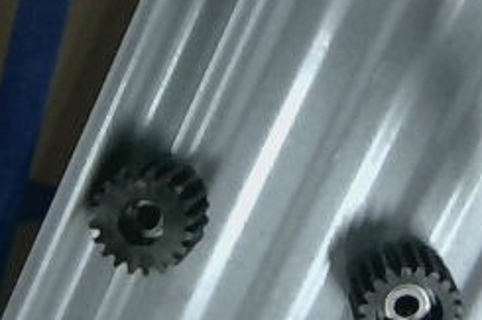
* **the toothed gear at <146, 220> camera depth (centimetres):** 17.7
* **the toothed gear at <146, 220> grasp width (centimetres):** 2.2
